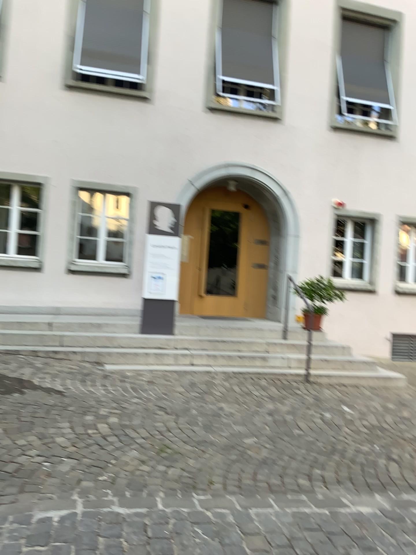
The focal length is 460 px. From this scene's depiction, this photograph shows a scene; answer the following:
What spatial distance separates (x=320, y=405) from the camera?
4.91 metres

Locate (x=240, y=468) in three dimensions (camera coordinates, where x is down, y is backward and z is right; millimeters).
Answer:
(1412, -3314, 240)

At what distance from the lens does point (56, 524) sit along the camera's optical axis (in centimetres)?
239

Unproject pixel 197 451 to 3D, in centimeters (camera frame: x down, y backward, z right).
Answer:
(138, -356, -8)

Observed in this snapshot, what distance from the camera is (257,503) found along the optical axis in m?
2.81

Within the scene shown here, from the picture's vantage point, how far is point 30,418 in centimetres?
385

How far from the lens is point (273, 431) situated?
13.4 feet

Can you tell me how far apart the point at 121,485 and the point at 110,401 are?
168cm

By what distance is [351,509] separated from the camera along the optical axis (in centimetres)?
282

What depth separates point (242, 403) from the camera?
4828 millimetres

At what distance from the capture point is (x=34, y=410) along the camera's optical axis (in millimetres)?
4059

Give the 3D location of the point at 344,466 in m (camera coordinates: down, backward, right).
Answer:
(1.47, -3.50, 1.04)

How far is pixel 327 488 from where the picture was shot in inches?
123

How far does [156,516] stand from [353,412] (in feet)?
9.47
